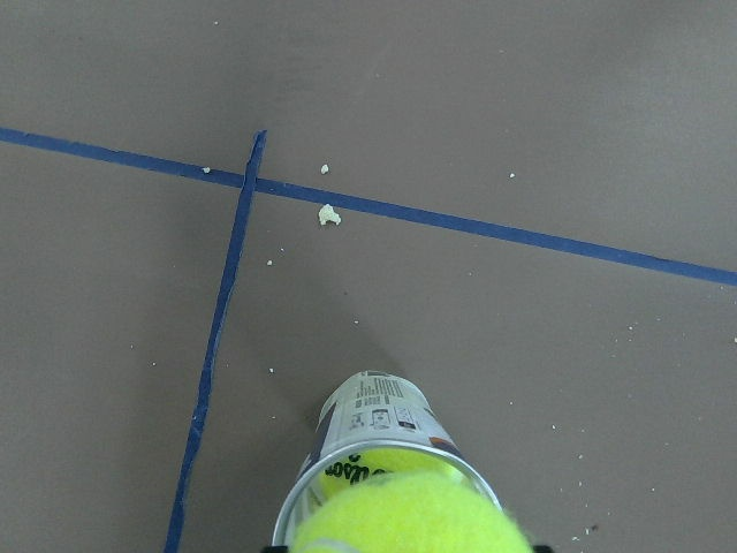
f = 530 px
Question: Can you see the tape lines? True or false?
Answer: true

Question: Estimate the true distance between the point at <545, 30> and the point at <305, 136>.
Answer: 19.3 centimetres

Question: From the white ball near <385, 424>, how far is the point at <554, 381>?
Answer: not in this picture

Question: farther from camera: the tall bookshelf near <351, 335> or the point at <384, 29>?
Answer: not in view

